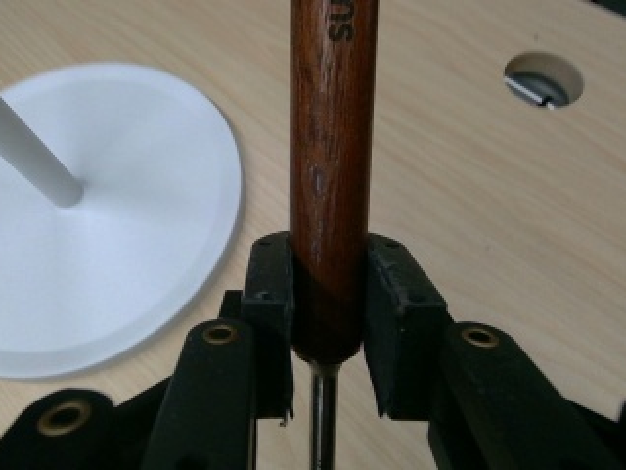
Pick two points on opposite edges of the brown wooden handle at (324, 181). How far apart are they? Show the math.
True size: about 1.6 cm
Opposite edges: (289, 181), (368, 182)
Size in the image = sqrt((368 - 289)^2 + (182 - 181)^2) = 79 px
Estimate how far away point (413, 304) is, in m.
0.070
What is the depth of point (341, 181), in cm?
8.4
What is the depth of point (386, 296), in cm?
7.6
